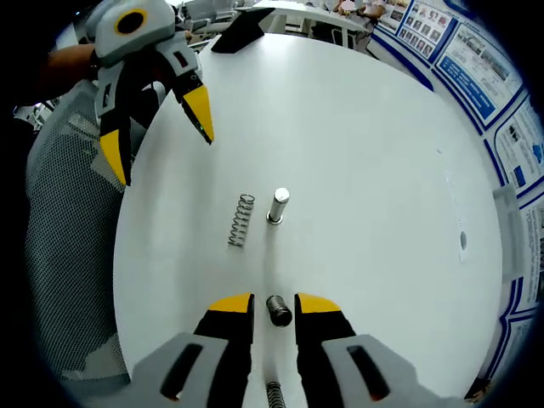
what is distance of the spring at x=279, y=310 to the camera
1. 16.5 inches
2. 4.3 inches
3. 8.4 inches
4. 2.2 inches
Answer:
2.
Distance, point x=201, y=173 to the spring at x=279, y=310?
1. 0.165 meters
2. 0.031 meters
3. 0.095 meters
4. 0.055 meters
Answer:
1.
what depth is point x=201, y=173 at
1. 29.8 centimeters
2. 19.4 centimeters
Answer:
2.
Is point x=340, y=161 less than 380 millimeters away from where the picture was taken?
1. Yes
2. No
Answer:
1.
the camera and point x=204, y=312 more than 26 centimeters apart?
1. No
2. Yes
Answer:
1.
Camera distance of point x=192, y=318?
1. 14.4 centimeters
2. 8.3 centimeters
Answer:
1.
